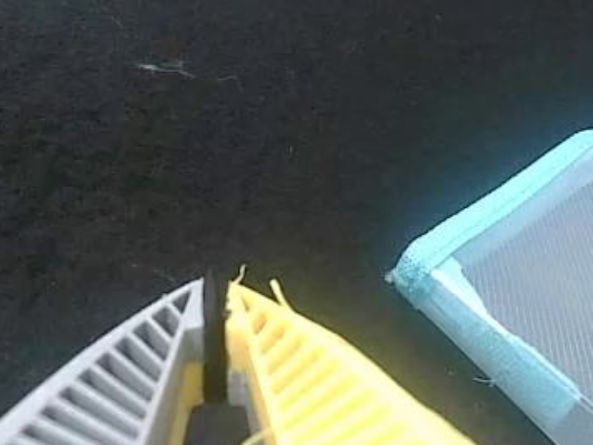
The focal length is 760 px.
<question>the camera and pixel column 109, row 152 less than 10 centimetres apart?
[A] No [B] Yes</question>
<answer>[A] No</answer>
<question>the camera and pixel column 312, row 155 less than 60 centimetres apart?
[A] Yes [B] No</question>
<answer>[A] Yes</answer>
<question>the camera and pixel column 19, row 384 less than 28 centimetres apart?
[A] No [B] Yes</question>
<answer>[B] Yes</answer>
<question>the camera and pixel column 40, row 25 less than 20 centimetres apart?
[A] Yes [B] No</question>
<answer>[B] No</answer>
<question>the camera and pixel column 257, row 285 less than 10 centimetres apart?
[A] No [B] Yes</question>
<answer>[A] No</answer>
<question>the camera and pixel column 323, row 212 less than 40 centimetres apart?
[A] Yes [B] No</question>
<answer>[A] Yes</answer>
